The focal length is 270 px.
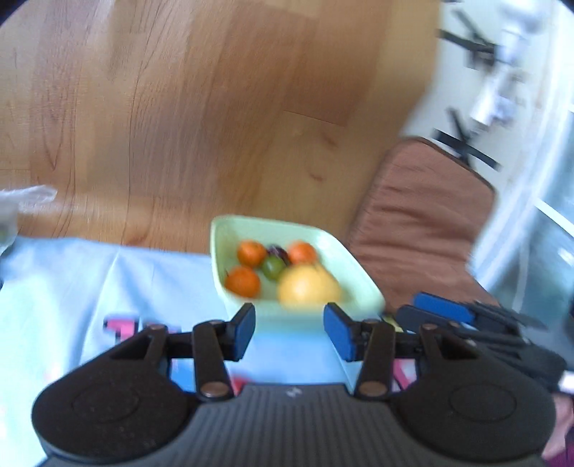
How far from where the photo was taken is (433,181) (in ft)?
1.30

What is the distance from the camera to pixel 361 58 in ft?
0.84

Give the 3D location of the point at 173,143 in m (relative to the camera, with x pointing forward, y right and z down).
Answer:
(0.281, -0.145, -0.124)

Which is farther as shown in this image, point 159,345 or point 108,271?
point 108,271

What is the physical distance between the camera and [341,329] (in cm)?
11.7

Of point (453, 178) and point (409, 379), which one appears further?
point (453, 178)

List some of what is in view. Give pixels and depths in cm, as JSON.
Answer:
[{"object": "blue cloth", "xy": [108, 280], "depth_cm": 23.1}, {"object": "green dish", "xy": [222, 234], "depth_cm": 32.4}]

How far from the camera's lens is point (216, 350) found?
0.08m

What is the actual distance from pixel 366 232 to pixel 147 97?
0.37m

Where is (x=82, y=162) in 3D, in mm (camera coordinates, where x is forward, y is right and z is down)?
(255, -276, -109)

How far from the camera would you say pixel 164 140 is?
10.83 inches

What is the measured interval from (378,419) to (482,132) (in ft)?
1.77

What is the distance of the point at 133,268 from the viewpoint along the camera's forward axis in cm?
26.0

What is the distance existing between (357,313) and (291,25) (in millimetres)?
315

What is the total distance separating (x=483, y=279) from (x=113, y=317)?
755mm

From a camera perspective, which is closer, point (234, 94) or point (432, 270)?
point (234, 94)

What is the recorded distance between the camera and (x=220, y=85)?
0.25 meters

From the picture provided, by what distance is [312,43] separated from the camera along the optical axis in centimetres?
23.8
